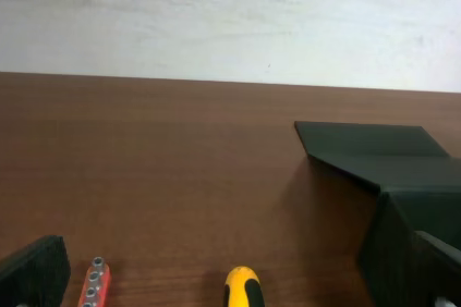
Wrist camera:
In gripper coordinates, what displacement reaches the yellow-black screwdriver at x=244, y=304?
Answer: 0.5 cm to the right, 13.7 cm down and 8.8 cm forward.
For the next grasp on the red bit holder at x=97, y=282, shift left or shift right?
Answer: Left.
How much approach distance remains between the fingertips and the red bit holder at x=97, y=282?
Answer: 10.8 cm.
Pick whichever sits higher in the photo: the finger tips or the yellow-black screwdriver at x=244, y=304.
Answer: The finger tips.
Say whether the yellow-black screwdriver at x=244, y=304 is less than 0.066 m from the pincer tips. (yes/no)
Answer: No.
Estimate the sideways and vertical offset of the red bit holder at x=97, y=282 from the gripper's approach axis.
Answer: 10.1 cm to the left and 14.0 cm down.
